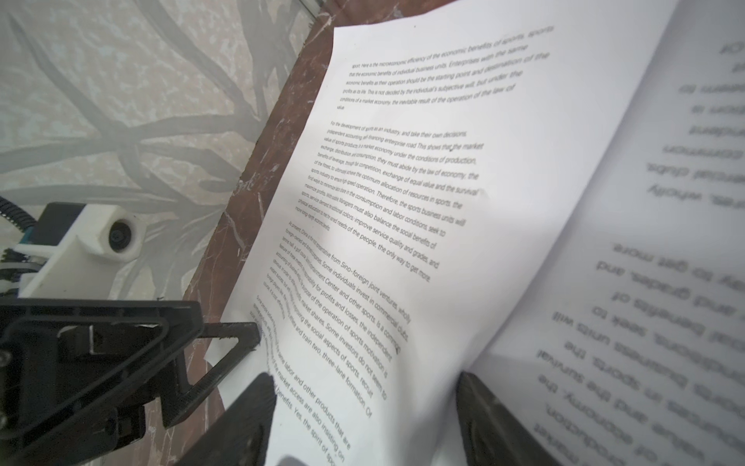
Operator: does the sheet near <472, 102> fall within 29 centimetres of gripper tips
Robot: yes
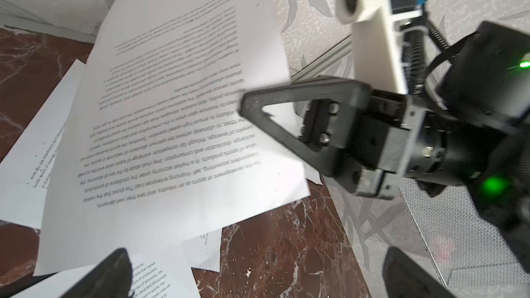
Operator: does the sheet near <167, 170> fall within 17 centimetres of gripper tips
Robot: yes
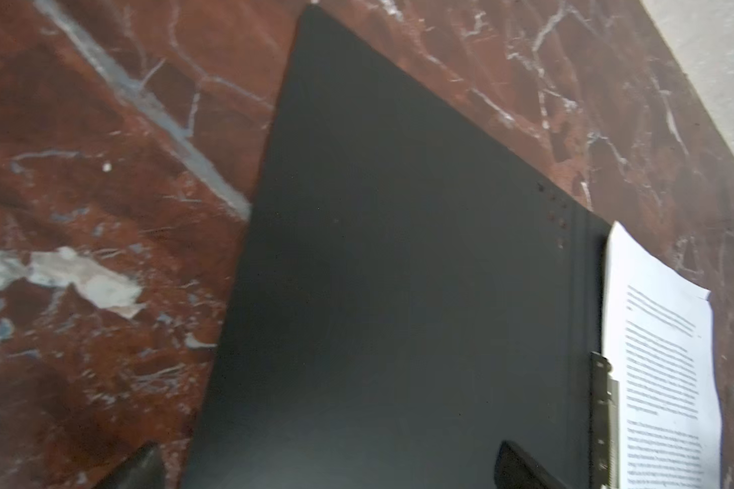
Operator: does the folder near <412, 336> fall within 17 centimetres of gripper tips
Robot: yes
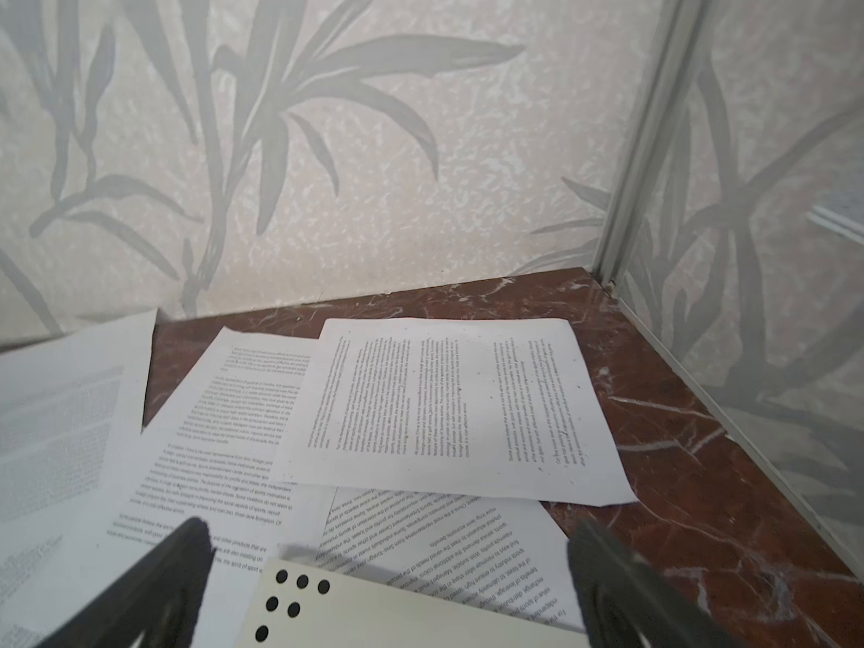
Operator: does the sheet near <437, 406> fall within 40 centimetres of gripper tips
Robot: yes
